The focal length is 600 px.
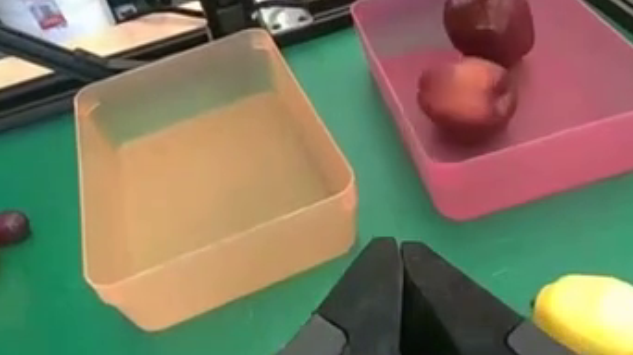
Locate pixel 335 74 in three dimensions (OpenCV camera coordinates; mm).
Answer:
(21, -105, 613)

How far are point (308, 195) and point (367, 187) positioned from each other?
0.049 m

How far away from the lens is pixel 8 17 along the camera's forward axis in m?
2.306

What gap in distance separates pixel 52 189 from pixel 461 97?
38.0cm

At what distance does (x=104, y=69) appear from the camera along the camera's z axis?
0.635 meters

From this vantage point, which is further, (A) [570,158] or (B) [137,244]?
(B) [137,244]

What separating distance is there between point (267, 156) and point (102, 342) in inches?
7.97

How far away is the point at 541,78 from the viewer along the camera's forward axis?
537 millimetres

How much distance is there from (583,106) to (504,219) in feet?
0.475

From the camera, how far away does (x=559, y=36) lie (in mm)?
539

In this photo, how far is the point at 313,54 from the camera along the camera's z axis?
648 millimetres

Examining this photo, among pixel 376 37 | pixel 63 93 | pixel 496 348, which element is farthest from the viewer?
pixel 63 93

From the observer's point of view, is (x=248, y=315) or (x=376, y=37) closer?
(x=248, y=315)

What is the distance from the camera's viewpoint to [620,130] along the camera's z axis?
393mm

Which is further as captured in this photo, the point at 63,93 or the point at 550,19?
the point at 63,93

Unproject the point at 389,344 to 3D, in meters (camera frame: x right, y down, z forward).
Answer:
(0.008, 0.019, 0.068)

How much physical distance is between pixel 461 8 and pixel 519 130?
0.375 feet

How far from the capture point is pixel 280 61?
53.3 cm

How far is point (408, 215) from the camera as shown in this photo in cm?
45.4

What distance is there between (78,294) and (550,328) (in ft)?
1.113

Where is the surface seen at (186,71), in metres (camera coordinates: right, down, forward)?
(-0.122, -0.101, 0.572)

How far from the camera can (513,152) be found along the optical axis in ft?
1.255

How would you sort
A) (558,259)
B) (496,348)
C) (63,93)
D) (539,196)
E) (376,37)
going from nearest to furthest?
(496,348) < (558,259) < (539,196) < (376,37) < (63,93)
